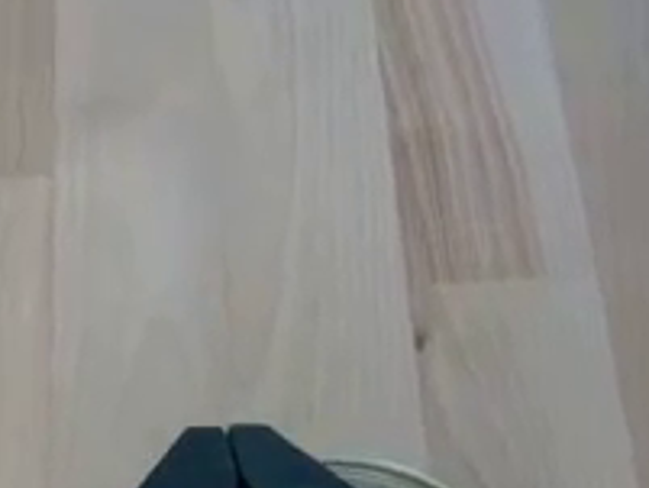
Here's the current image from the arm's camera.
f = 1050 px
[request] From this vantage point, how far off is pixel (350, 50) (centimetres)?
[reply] 30.8
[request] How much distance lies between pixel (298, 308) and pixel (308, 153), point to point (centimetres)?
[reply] 4.5
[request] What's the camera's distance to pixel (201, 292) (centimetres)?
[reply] 27.7
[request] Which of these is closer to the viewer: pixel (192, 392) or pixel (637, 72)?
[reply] pixel (192, 392)
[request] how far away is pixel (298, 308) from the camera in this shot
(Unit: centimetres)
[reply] 27.6
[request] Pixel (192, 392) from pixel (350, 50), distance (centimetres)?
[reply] 11.0
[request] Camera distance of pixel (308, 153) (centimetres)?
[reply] 29.5
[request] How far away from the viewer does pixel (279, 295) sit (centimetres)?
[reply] 27.7
